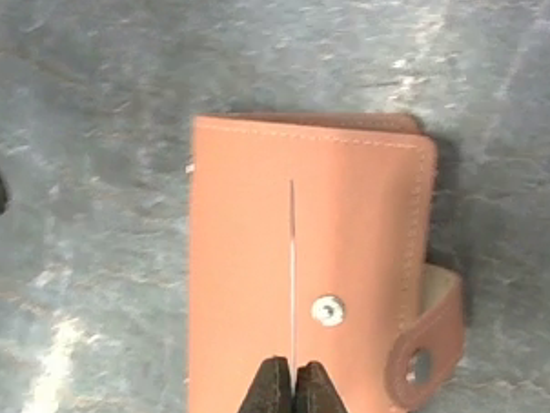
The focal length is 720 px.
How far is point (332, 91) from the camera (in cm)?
21.2
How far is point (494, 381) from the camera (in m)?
0.21
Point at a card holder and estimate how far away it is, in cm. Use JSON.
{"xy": [376, 319], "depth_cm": 20.5}
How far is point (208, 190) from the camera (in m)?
0.22
